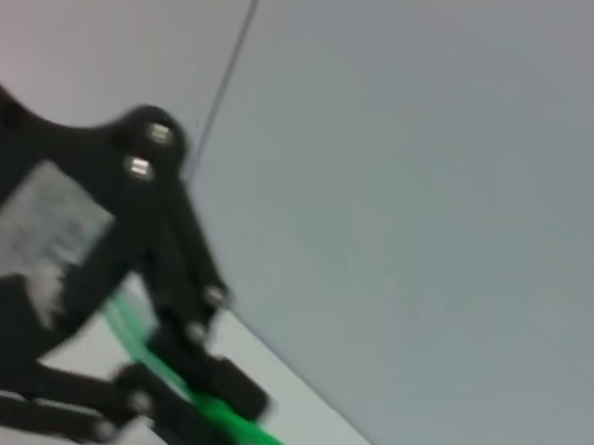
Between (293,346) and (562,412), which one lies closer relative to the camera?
(562,412)

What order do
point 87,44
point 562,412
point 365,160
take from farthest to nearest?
point 87,44 > point 365,160 > point 562,412

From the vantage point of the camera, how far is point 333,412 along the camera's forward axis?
0.575 m

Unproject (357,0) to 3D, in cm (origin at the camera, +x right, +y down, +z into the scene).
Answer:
(3.5, -12.7, 56.5)

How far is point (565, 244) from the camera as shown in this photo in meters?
0.471

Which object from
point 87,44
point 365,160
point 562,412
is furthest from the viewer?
point 87,44

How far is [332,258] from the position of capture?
1.920 ft

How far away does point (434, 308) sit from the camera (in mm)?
531

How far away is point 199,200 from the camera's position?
2.217ft

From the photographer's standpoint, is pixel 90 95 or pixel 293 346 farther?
pixel 90 95

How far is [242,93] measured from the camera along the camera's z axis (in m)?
0.640

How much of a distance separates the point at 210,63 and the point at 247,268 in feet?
0.462

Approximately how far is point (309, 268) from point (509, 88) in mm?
175

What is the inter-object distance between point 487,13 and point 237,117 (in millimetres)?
201

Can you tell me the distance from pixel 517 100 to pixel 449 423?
17.8 centimetres

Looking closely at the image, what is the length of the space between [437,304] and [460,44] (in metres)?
0.139

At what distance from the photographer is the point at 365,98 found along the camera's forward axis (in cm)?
56.2

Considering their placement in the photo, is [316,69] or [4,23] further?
[4,23]

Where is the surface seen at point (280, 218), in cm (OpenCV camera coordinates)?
(-1.0, -0.3, 61.7)

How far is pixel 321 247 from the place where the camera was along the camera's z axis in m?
0.592

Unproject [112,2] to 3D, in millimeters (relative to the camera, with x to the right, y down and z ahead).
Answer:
(-137, -163, 738)

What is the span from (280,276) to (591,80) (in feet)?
0.784

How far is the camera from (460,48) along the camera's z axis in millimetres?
513
